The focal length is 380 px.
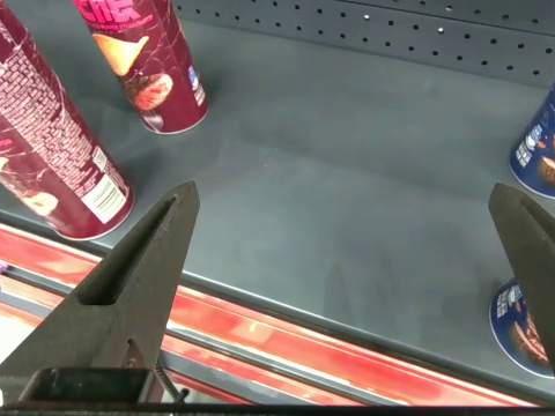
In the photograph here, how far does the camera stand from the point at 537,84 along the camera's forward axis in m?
0.35

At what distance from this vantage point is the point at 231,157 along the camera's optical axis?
334 millimetres

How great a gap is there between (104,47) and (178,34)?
5.5cm

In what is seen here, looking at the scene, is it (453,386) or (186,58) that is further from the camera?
(186,58)

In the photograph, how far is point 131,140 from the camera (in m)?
0.36

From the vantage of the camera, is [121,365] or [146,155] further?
[146,155]

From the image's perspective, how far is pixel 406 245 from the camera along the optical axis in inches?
10.74

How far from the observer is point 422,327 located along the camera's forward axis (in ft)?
0.79

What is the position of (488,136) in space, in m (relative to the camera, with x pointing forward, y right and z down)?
(0.324, 0.190, -0.064)

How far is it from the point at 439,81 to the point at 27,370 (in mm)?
400

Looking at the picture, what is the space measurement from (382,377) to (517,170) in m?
0.20

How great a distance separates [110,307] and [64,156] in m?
0.19

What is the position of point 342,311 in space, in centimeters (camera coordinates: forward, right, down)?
(25.1, 4.4, 6.9)

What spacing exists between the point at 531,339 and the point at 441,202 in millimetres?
124

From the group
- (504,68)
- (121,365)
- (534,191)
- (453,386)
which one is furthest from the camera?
(504,68)

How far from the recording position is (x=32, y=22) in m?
0.49

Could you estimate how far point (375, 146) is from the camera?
329 millimetres

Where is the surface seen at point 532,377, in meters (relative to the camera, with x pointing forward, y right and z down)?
(0.219, 0.158, 0.105)

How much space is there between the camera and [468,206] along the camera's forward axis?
0.29m

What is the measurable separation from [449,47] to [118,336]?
0.40 metres

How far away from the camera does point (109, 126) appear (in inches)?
14.59

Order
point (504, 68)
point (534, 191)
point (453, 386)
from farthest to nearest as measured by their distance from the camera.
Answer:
point (504, 68) > point (534, 191) > point (453, 386)
